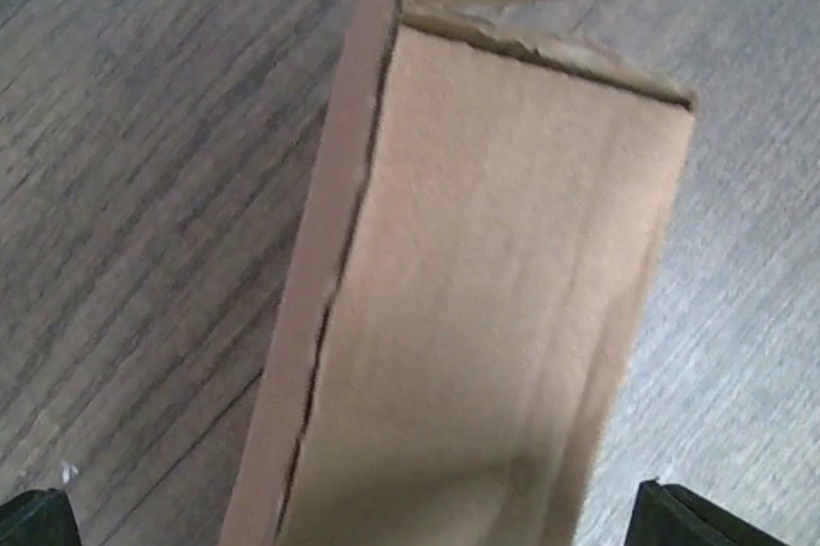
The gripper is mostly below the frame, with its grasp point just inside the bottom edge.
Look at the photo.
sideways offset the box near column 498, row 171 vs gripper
Right by 0.022 metres.
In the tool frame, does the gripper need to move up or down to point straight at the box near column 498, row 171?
Up.
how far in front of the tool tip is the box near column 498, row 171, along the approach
0.027 metres.
